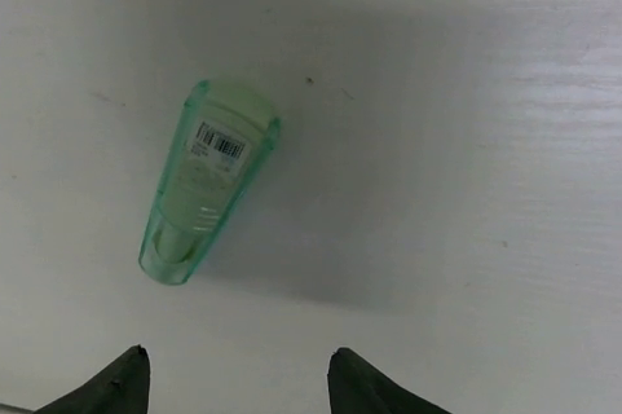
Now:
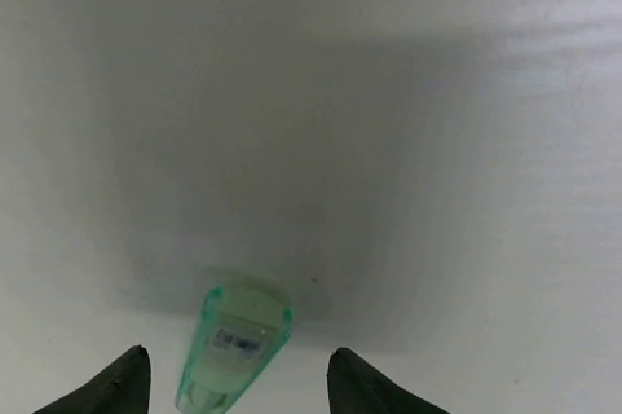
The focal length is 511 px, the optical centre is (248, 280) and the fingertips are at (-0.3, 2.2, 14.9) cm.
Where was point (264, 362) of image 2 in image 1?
[243, 181]
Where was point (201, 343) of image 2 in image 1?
[178, 152]
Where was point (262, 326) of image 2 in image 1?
[247, 121]
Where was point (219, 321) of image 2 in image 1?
[201, 113]
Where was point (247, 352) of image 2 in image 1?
[227, 160]
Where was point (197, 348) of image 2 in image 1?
[173, 161]
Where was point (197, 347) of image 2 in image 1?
[173, 159]
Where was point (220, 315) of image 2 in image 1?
[204, 104]
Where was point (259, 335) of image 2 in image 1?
[242, 134]
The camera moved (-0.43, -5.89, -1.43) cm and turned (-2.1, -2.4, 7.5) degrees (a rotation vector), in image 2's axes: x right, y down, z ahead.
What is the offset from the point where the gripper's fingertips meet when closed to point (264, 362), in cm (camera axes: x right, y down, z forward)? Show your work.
Same point in image 1: (243, 181)
Lens distortion: small
With the camera's turn undone = (243, 181) rotated by (2.1, 2.4, -7.5) degrees = (250, 162)
Shift in y = 162 - 362 = -200 px
Pixels from centre = 162 - 280 = -118 px
Depth = (focal length * move down - pixels from centre * move ahead) / shift = (511 * (-5.89) - (-118) * (-1.43)) / (-200) = (-3009.79 - 168.74) / (-200) = -3178.53 / (-200) = 15.9 cm
Right of the camera = (x - centre x) * depth / focal length = (264 - 248) * 15.9 / 511 = 0.5 cm
Down from the camera = (y - centre y) * depth / focal length = (362 - 280) * 15.9 / 511 = 2.6 cm
Offset = (right, down, depth) - fingertips = (0.5, 2.6, 15.9) - (-0.3, 2.2, 14.9) = (0.8, 0.4, 1.0) cm
Is that point where the fingertips would close? maybe
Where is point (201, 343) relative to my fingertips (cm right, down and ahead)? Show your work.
Same point in image 1: (178, 152)
Lens distortion: small
With the camera's turn undone = (178, 152) rotated by (2.1, 2.4, -7.5) degrees = (182, 142)
Shift in y = 142 - 343 = -201 px
Pixels from centre = 142 - 280 = -138 px
Depth = (focal length * move down - pixels from centre * move ahead) / shift = (511 * (-5.89) - (-138) * (-1.43)) / (-201) = (-3009.79 - 197.34) / (-201) = -3207.13 / (-201) = 16.0 cm
Right of the camera = (x - centre x) * depth / focal length = (201 - 248) * 16.0 / 511 = -1.5 cm
Down from the camera = (y - centre y) * depth / focal length = (343 - 280) * 16.0 / 511 = 2.0 cm
Offset = (right, down, depth) - fingertips = (-1.5, 2.0, 16.0) - (-0.3, 2.2, 14.9) = (-1.2, -0.2, 1.1) cm
Is that point where the fingertips would close? maybe
